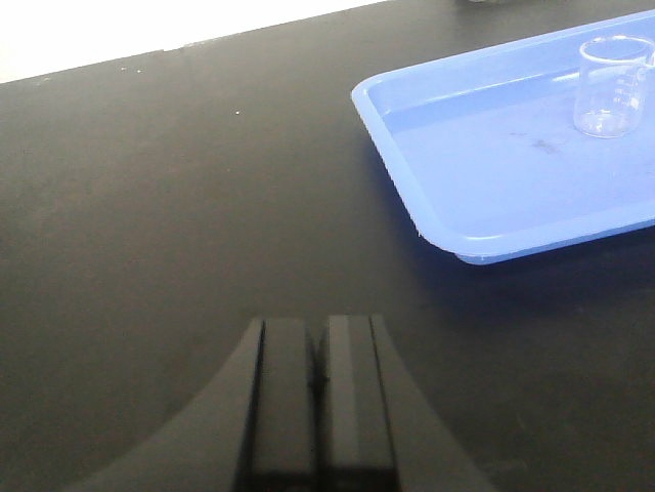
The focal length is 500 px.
| estimated depth of the blue tray near [481, 174] | 36.0 cm |
| measured distance the blue tray near [481, 174] to point [259, 77] | 33.1 cm |
| distance camera to point [259, 77] | 59.8 cm |
